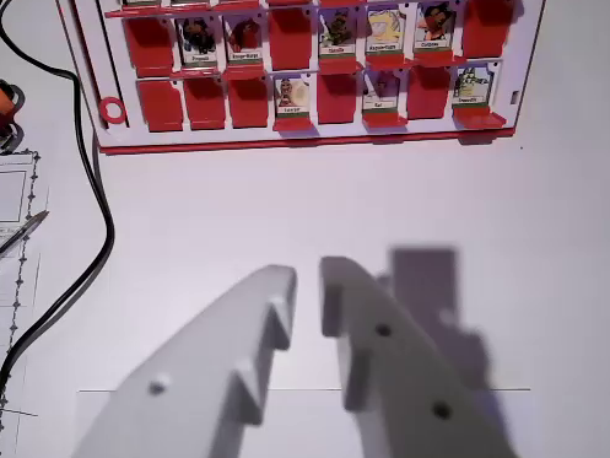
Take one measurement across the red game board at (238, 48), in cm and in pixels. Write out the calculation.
Physical size ≈ 30.0 cm
Edge pixels: (73, 48), (533, 48)
Size in pixels = 533 - 73 = 460 px
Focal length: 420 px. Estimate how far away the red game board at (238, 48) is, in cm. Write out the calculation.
Distance from the camera = focal length * physical size / size in pixels = 420 * 30.0 / 460 = 27.4 cm
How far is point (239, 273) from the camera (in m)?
0.300
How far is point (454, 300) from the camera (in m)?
0.287
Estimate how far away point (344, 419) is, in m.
0.272
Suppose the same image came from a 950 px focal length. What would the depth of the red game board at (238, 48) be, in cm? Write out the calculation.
Distance from the camera = focal length * physical size / size in pixels = 950 * 30.0 / 460 = 62.0 cm
